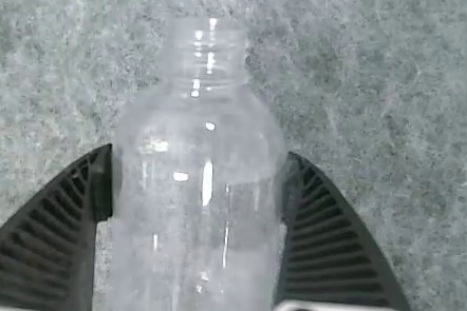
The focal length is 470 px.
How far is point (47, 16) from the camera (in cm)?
18.1
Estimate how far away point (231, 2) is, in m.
0.181
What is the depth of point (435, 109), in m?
0.175
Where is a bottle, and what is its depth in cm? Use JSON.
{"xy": [199, 146], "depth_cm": 12.6}
